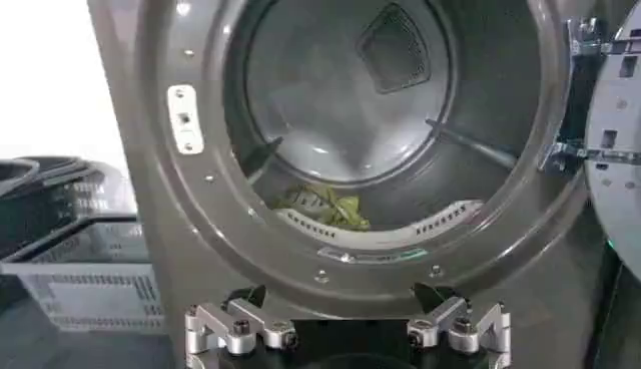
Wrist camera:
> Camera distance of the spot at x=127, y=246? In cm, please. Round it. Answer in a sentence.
The distance from the camera to the spot at x=127, y=246 is 8 cm.
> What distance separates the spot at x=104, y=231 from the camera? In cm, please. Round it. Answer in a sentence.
In this image, the depth of the spot at x=104, y=231 is roughly 8 cm.
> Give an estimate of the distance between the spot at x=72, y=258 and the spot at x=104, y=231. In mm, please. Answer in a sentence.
The real-world distance between the spot at x=72, y=258 and the spot at x=104, y=231 is approximately 9 mm.
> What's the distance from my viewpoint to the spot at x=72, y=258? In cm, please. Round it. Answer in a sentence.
From the viewpoint of this photo, the spot at x=72, y=258 is 7 cm away.
